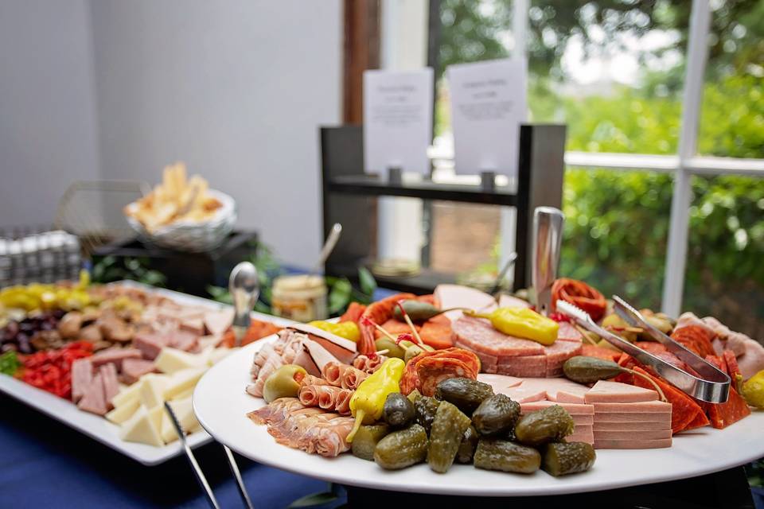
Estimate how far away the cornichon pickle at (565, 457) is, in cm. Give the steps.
Edge pixels: (542, 461), (596, 458)
Actual span ≈ 4.9 cm
Apparent span = √((596 − 542)² + (461 − 458)²) = 54 px
Focal length ≈ 650 px
Depth = focal length × actual span ÷ apparent span = 650 × 4.9 ÷ 54 = 59.0 cm
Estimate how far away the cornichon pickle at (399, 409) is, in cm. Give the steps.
Edge pixels: (398, 393), (398, 429)
Actual span ≈ 3.7 cm
Apparent span = 429 − 393 = 36 px
Depth = focal length × actual span ÷ apparent span = 650 × 3.7 ÷ 36 = 66.8 cm
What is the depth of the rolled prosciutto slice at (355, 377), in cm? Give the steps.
Edge pixels: (344, 366), (367, 377)
Actual span ≈ 2.9 cm
Apparent span = √((367 − 344)² + (377 − 366)²) = 25 px
Depth = focal length × actual span ÷ apparent span = 650 × 2.9 ÷ 25 = 75.4 cm
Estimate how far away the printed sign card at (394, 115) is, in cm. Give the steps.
Edge pixels: (404, 70), (404, 172)
Actual span ≈ 27.6 cm
Apparent span = 172 − 70 = 102 px
Depth = focal length × actual span ÷ apparent span = 650 × 27.6 ÷ 102 = 175.9 cm
